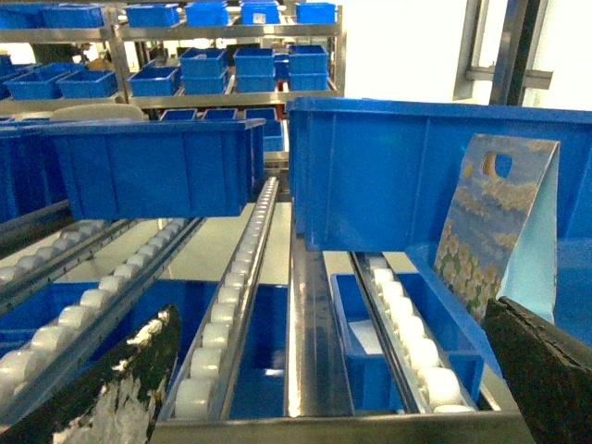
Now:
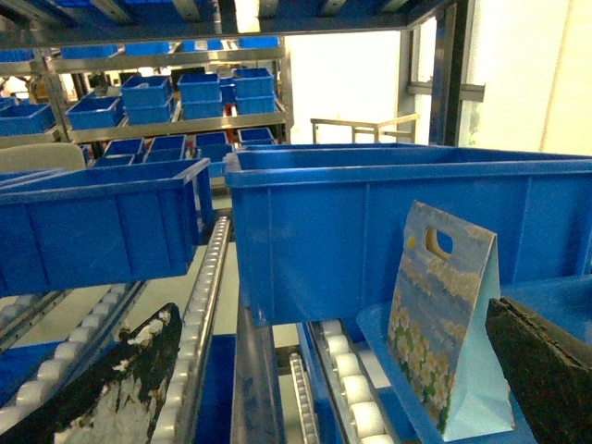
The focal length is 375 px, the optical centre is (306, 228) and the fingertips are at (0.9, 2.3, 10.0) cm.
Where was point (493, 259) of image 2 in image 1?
[553, 167]
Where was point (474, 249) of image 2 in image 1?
[534, 161]
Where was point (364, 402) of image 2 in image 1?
[409, 315]
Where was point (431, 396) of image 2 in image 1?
[475, 308]
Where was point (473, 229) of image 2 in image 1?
[535, 143]
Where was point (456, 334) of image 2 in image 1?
[507, 242]
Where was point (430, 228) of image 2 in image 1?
[489, 154]
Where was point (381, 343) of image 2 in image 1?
[429, 271]
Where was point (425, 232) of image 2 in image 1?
[484, 159]
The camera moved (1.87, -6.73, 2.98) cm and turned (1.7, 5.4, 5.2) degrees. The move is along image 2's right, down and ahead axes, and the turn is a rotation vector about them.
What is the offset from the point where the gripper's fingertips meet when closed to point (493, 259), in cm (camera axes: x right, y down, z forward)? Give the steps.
In image 1: (553, 167)
Lens distortion: small
Corrected for the turn = (553, 167) rotated by (-1.7, -5.4, -5.2) degrees = (499, 162)
Disparity in y = 162 − 259 = -97 px
Pixels from centre = 162 − 228 = -66 px
Depth = (focal length × move down − pixels from centre × move ahead) / disparity = (375 × (-6.73) − (-66) × 2.98) / (-97) = (-2523.75 − (-196.68)) / (-97) = -2327.07 / (-97) = 24.0 cm
Right of the camera = (x − centre x) × depth / focal length = (493 − 306) × 24.0 / 375 = 12.0 cm
Down from the camera = (y − centre y) × depth / focal length = (259 − 228) × 24.0 / 375 = 2.0 cm
From the fingertips = (right, down, depth) − fingertips = (12.0, 2.0, 24.0) − (0.9, 2.3, 10.0) = (11.1, -0.3, 14.0) cm
Would closing now pinch that exact spot? no
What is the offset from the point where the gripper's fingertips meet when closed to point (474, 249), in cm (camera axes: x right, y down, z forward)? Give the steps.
In image 1: (534, 161)
Lens distortion: small
Corrected for the turn = (534, 161) rotated by (-1.7, -5.4, -5.2) degrees = (481, 158)
Disparity in y = 158 − 249 = -91 px
Pixels from centre = 158 − 228 = -70 px
Depth = (focal length × move down − pixels from centre × move ahead) / disparity = (375 × (-6.73) − (-70) × 2.98) / (-91) = (-2523.75 − (-208.6)) / (-91) = -2315.15 / (-91) = 25.4 cm
Right of the camera = (x − centre x) × depth / focal length = (474 − 306) × 25.4 / 375 = 11.4 cm
Down from the camera = (y − centre y) × depth / focal length = (249 − 228) × 25.4 / 375 = 1.4 cm
From the fingertips = (right, down, depth) − fingertips = (11.4, 1.4, 25.4) − (0.9, 2.3, 10.0) = (10.5, -0.9, 15.4) cm
Would closing now pinch that exact spot? no
